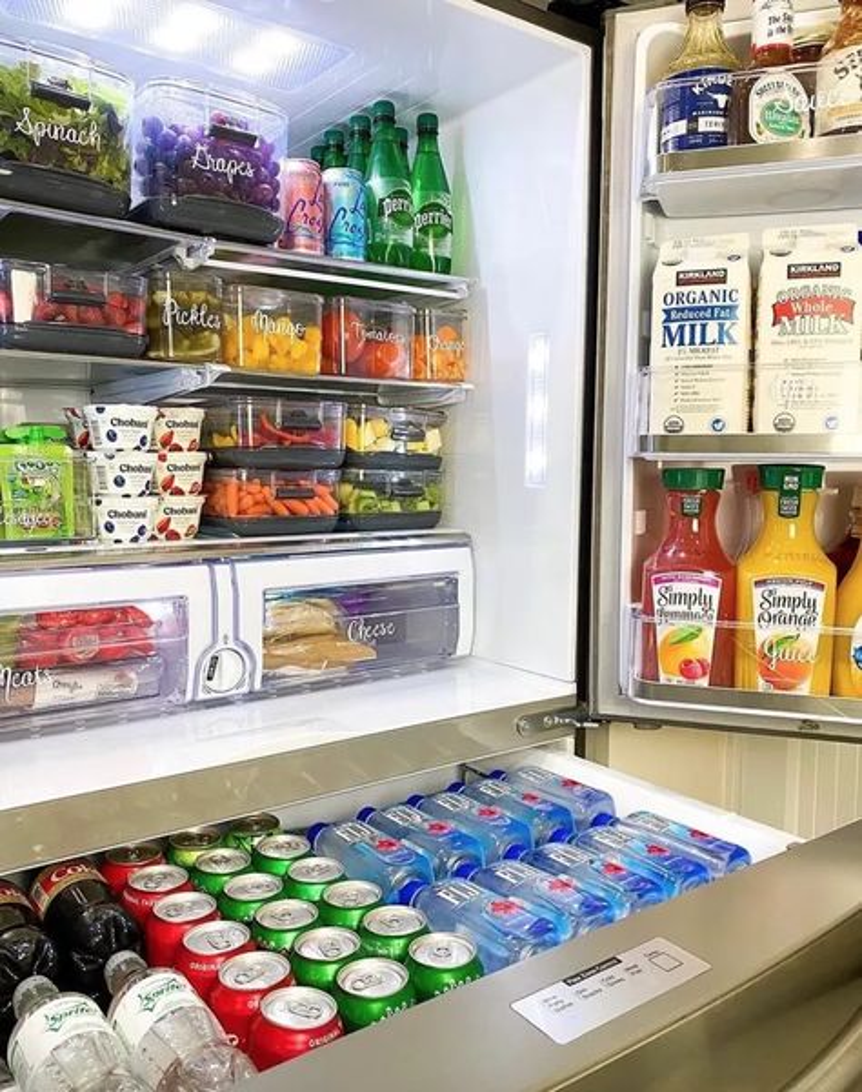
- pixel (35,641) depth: 1.69 m.
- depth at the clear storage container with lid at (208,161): 1.77 m.
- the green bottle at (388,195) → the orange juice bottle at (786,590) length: 0.73 m.
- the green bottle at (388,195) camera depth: 1.99 m.
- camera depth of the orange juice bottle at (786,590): 1.74 m.
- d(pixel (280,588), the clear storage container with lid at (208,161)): 0.52 m.
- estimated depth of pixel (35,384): 1.96 m.
